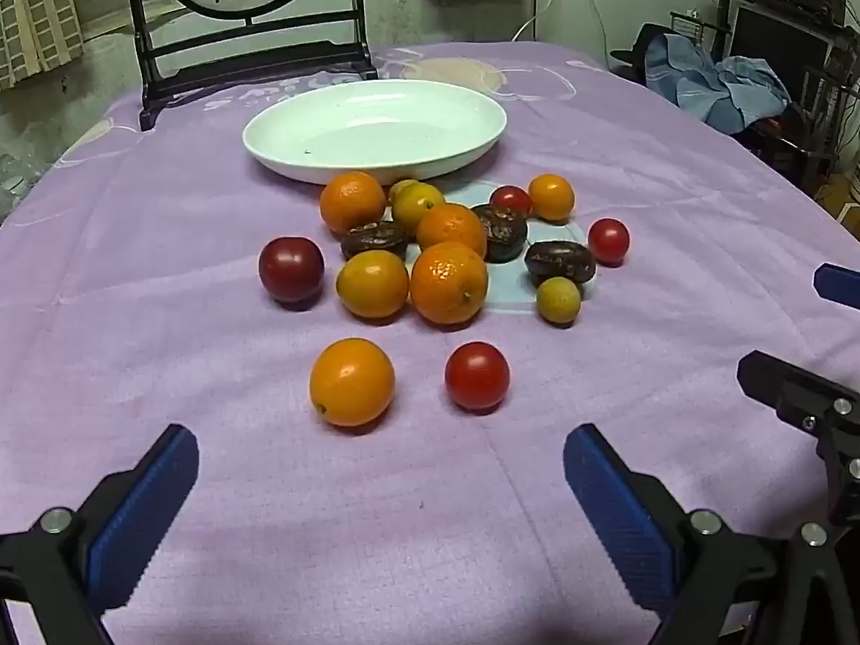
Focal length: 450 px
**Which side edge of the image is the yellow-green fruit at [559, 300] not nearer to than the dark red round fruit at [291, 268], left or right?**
Left.

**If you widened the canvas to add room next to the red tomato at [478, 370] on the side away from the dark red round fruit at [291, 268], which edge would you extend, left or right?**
Right.

